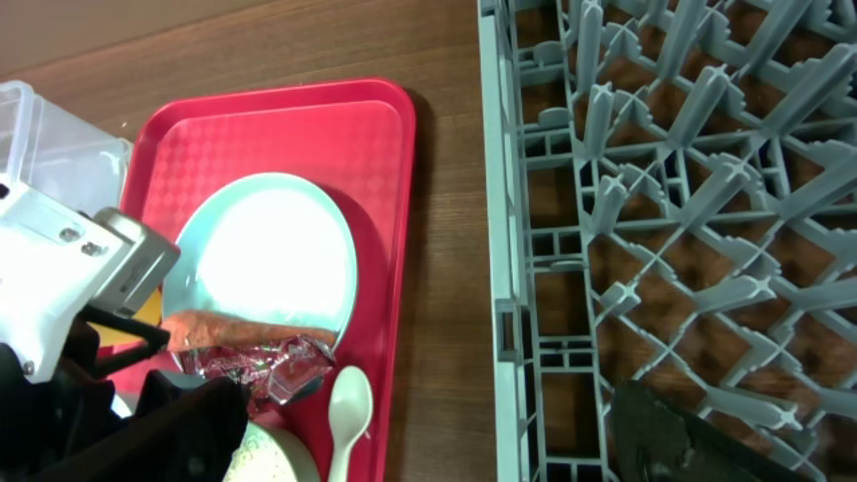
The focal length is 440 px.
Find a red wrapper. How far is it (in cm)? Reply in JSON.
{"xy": [275, 367], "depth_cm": 31.0}
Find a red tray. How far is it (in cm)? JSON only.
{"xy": [326, 133], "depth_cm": 38.3}
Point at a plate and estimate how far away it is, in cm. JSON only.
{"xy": [265, 267], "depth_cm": 36.6}
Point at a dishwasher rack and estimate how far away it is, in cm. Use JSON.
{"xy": [567, 139], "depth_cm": 30.2}
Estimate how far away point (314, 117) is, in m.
0.39
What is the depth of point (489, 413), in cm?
29.1
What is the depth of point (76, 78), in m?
0.52
